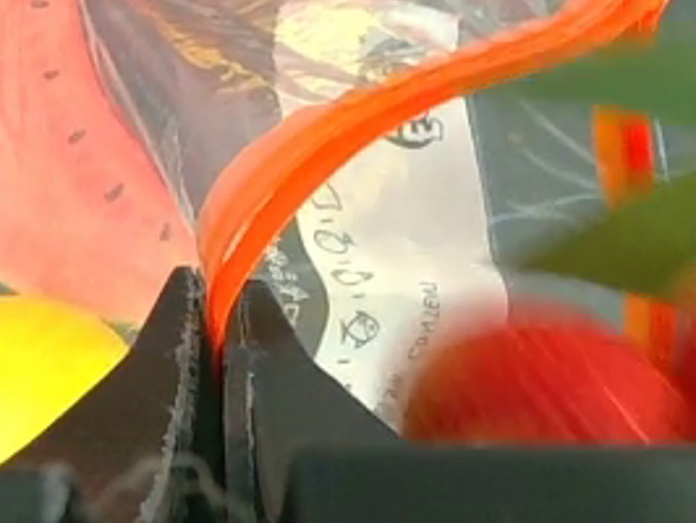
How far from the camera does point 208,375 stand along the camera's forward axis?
117mm

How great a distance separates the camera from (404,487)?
35 mm

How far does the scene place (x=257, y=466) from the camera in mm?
83

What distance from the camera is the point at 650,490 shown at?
0.116 feet
